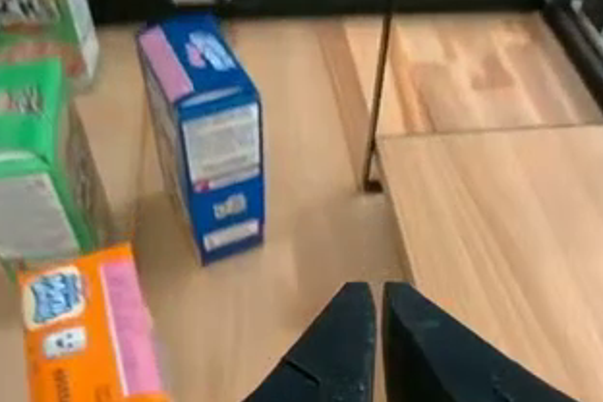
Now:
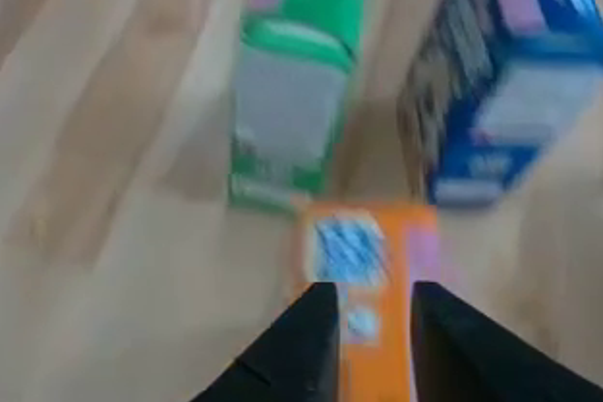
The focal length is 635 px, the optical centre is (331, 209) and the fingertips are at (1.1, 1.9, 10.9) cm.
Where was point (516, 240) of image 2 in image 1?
[293, 261]
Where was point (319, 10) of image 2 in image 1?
[9, 135]
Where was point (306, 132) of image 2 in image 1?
[55, 233]
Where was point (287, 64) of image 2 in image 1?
[0, 184]
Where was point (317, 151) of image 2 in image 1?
[72, 244]
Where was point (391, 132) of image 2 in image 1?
[168, 214]
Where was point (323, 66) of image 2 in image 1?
[30, 176]
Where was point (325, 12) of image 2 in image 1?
[15, 135]
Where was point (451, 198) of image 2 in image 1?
[221, 246]
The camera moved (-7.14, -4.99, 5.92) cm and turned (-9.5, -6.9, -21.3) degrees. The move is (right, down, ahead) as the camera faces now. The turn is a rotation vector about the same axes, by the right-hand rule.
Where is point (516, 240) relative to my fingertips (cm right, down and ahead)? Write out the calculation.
Match in image 1: (293, 261)
Lens distortion: small
Without the rotation = (293, 261) rotated by (9.5, 6.9, 21.3) degrees = (371, 154)
Parallax in x = 371 − 516 = -145 px
Pixels from centre = 371 − 331 = 40 px
Depth = (focal length × move right − pixels from centre × move ahead) / parallax = (635 × (-7.14) − 40 × 5.92) / (-145) = (-4533.9 − 236.8) / (-145) = -4770.7 / (-145) = 32.9 cm
Right of the camera = (x − centre x) × depth / focal length = (516 − 331) × 32.9 / 635 = 9.6 cm
Down from the camera = (y − centre y) × depth / focal length = (240 − 209) × 32.9 / 635 = 1.6 cm
From the fingertips = (right, down, depth) − fingertips = (9.6, 1.6, 32.9) − (1.1, 1.9, 10.9) = (8.5, -0.3, 22.0) cm
Would the fingertips close on that exact spot? no
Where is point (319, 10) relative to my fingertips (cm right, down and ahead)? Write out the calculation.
Match in image 1: (9, 135)
Lens distortion: small
Without the rotation = (9, 135) rotated by (9.5, 6.9, 21.3) degrees = (153, -66)
Parallax in x = 153 − 319 = -166 px
Pixels from centre = 153 − 331 = -178 px
Depth = (focal length × move right − pixels from centre × move ahead) / parallax = (635 × (-7.14) − (-178) × 5.92) / (-166) = (-4533.9 − (-1053.76)) / (-166) = -3480.14 / (-166) = 21.0 cm
Right of the camera = (x − centre x) × depth / focal length = (319 − 331) × 21.0 / 635 = -0.4 cm
Down from the camera = (y − centre y) × depth / focal length = (10 − 209) × 21.0 / 635 = -6.6 cm
From the fingertips = (right, down, depth) − fingertips = (-0.4, -6.6, 21.0) − (1.1, 1.9, 10.9) = (-1.5, -8.5, 10.1) cm
Would the fingertips close on that exact spot? no
